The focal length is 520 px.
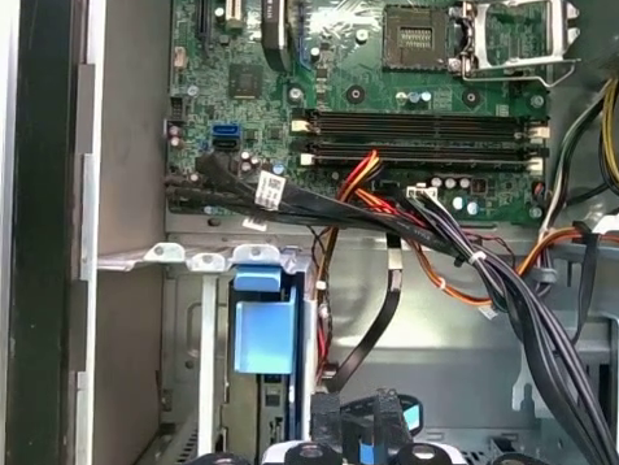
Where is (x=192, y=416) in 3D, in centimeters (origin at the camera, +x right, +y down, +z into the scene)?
(-7.6, 12.0, 34.4)

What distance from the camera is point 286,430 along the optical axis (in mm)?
198

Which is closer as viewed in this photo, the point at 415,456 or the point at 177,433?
the point at 415,456

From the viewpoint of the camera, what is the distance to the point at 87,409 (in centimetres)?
18.4

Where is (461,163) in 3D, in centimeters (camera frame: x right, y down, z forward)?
(9.4, -4.3, 31.6)

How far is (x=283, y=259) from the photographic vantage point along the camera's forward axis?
0.197 meters

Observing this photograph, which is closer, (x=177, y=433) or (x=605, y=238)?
(x=605, y=238)

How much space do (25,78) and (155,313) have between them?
188 mm

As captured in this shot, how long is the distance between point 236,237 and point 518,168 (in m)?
0.185

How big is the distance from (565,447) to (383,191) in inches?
7.52

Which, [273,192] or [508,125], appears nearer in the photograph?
[273,192]

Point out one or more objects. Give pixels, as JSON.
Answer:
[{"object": "black flat wire", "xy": [374, 326]}]

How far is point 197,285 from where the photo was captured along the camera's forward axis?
0.348 meters

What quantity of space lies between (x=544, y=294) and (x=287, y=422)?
179mm

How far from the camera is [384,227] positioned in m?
0.270

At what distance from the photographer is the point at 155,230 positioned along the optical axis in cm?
31.3

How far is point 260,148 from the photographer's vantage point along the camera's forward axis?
1.087 ft

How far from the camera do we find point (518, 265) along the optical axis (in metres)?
0.334
